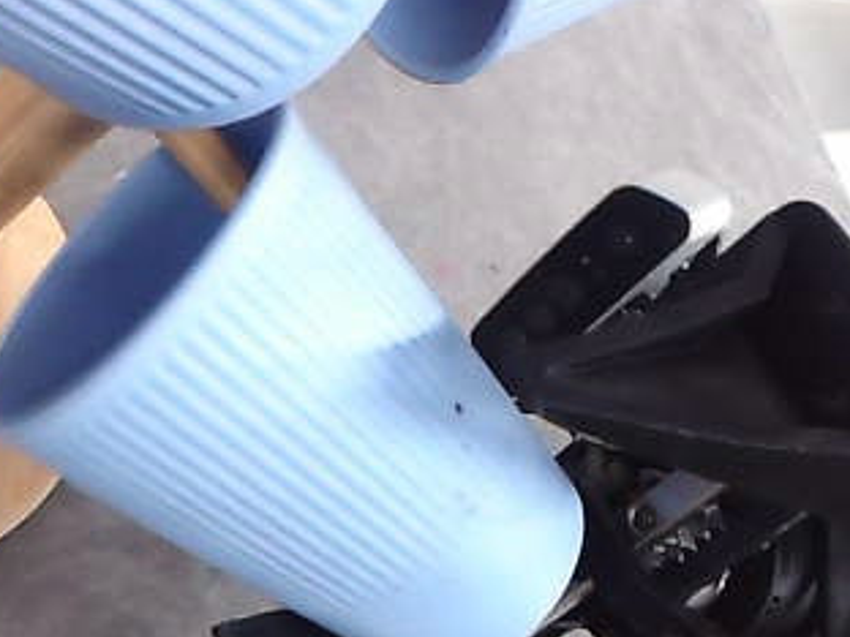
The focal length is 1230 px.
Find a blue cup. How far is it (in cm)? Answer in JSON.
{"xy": [249, 379], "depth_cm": 19.5}
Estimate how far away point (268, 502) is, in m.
0.210
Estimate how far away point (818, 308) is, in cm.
22.7
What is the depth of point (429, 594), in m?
0.234
